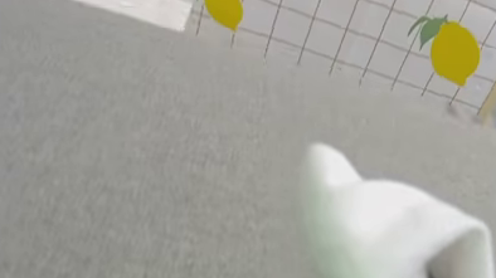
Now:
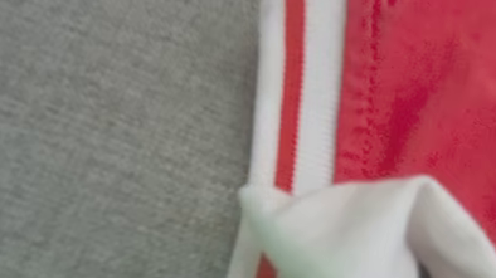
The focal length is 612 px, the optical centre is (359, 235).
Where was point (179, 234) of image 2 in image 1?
out of view
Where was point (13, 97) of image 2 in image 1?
out of view
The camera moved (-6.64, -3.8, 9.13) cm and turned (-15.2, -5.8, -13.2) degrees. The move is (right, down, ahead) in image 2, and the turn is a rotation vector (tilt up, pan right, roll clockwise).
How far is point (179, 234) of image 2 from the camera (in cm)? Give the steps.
Match in image 1: out of view, so can't triangulate
Depth by eye ≈ 10.1 cm
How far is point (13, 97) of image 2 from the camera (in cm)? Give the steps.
Match in image 1: out of view, so can't triangulate
Depth by eye ≈ 9.9 cm
